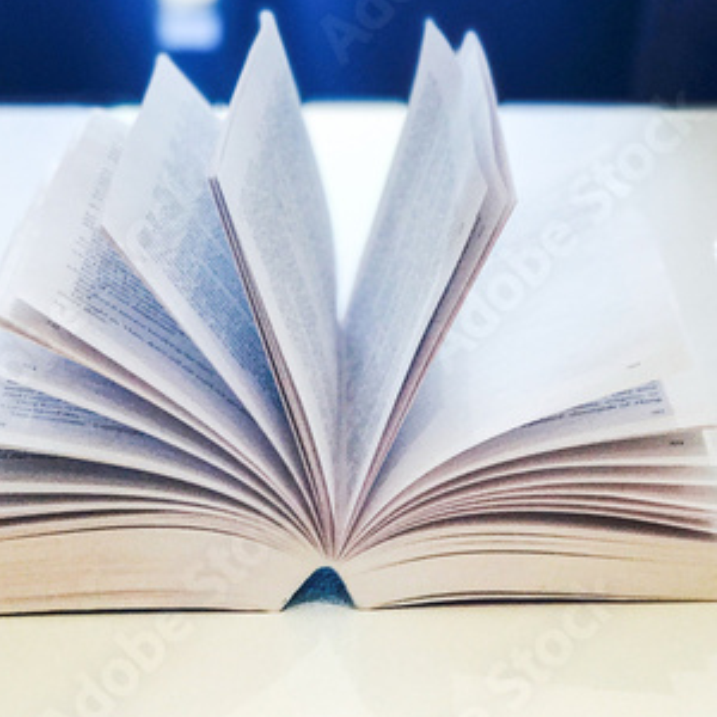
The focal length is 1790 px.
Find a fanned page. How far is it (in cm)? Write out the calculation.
Location: (285, 249)
Opposite edges: (261, 20), (328, 541)
Size in pixels = √((328 - 261)² + (541 - 20)²) = 525 px
True size ≈ 14.0 cm
Distance = focal length × true size / size in pixels = 1790 × 14.0 / 525 = 47.7 cm
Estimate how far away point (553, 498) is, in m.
0.465
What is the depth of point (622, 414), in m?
0.467
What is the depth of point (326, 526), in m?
0.462
